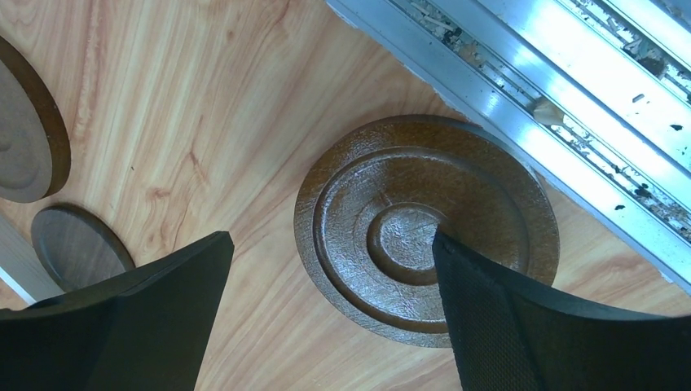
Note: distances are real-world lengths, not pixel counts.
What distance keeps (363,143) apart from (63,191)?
8.46 inches

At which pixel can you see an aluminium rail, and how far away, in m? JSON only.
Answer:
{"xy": [570, 98], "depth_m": 0.123}

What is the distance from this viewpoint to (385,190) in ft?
0.469

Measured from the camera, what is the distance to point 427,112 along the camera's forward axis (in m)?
0.135

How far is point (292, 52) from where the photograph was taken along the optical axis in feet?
0.468

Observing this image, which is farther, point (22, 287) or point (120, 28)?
point (22, 287)

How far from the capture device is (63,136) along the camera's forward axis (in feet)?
0.670

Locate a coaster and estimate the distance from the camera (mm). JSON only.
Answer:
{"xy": [383, 220], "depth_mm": 149}

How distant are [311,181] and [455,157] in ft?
0.197

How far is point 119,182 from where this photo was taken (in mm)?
209

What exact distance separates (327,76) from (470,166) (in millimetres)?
67

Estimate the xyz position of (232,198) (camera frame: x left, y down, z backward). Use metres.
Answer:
(0.058, 0.002, -0.184)

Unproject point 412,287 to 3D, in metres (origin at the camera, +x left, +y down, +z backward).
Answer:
(-0.031, 0.042, -0.157)

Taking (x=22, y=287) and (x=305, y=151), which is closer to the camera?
(x=305, y=151)

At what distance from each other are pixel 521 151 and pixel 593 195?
0.104 ft

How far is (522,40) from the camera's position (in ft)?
0.397

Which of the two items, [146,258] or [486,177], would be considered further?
[146,258]

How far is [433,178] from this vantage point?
0.136m

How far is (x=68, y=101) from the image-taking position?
195 millimetres
